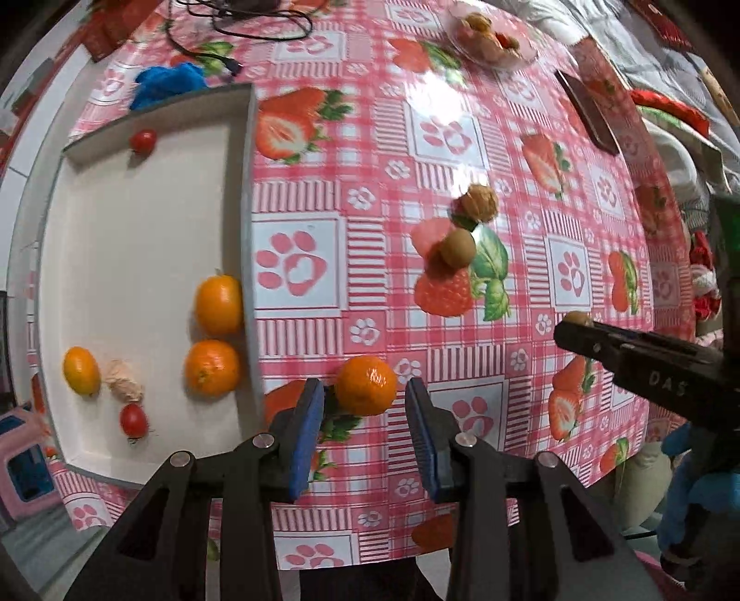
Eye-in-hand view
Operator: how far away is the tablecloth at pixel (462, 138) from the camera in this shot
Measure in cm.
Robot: ~21.1 cm
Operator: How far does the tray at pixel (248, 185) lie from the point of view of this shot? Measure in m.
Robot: ~0.158 m
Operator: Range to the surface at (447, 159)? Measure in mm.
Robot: ~207 mm
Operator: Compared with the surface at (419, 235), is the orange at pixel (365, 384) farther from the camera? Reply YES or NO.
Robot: NO
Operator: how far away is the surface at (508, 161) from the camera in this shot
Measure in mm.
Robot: ~218 mm
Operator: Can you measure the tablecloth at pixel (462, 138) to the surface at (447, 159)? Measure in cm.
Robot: ~3.4 cm
